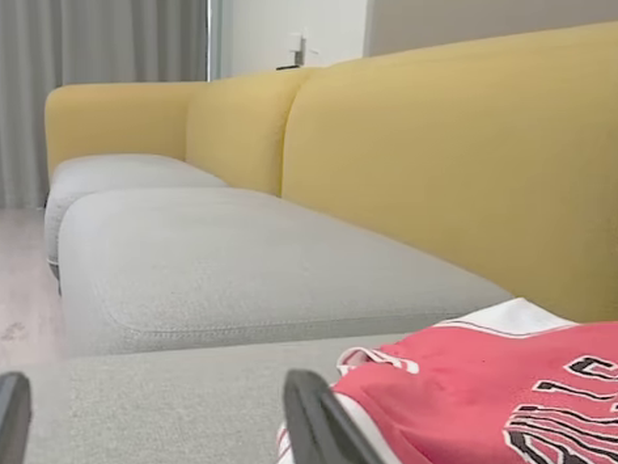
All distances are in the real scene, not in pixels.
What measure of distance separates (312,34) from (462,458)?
239.0 cm

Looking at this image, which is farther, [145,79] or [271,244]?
[145,79]

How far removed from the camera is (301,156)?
175.4cm

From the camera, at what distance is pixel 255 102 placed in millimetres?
2090

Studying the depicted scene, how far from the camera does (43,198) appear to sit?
3.67 meters

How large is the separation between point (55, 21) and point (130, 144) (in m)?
1.10

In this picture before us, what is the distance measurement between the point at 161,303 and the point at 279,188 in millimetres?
1202

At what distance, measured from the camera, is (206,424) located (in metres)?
0.38

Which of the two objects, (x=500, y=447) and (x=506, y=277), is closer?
(x=500, y=447)

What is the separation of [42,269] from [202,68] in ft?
6.73

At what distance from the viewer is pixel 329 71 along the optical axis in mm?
1723

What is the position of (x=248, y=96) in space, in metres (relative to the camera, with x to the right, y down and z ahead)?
(-0.204, -0.436, 2.180)

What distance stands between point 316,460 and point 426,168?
1.16 metres

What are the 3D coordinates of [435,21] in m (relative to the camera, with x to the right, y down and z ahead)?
(0.298, -0.515, 1.811)

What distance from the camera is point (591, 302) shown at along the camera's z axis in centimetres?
89.3

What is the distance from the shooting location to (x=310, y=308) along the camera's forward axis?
30.47 inches

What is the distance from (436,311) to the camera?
0.82 m

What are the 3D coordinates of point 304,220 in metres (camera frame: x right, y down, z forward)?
(-0.011, -0.019, 1.228)

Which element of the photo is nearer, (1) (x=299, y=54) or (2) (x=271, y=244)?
(2) (x=271, y=244)

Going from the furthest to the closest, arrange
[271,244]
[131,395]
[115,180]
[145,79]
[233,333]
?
[145,79]
[115,180]
[271,244]
[233,333]
[131,395]

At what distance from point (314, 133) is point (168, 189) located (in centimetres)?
38.8

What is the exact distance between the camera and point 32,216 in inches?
129.71

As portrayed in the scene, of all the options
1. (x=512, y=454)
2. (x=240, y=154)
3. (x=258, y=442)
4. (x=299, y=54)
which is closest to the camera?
(x=512, y=454)
